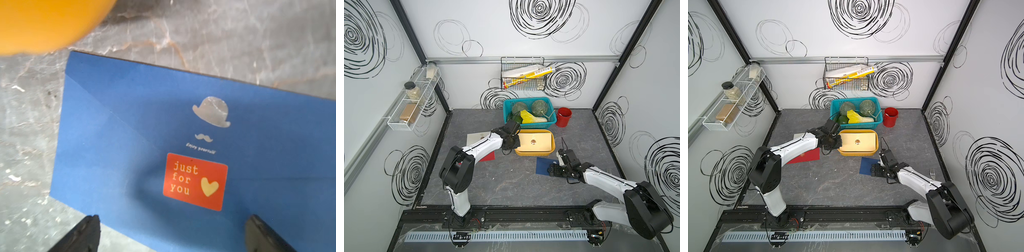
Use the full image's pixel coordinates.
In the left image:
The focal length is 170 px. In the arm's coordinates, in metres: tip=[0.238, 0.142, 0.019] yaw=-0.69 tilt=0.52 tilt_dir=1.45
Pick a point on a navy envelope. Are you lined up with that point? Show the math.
Navy envelope: at (275, 146)
Where the gripper would land: (179, 211)
Error right in the picture: about 0.053 m
Error up in the picture: about 0.041 m
Picture right, in the arm's axes = (cos(yaw), sin(yaw)) = (cos(-0.69), sin(-0.69)) = (0.771, -0.637)
Picture up, in the arm's axes = (-sin(yaw), cos(yaw)) = (0.637, 0.771)
Move = error right * picture right + error up * picture up = 0.053 * (0.771, -0.637) + 0.041 * (0.637, 0.771) = (0.067, -0.002) m
Goal = tip + move = (0.238, 0.142) + (0.067, -0.002) = (0.305, 0.140) m
Length of the move = sqrt(0.067^2 + (-0.002)^2) = 0.067 m
Lined up (within 0.02 m)? 0.067 >= 0.02, so no
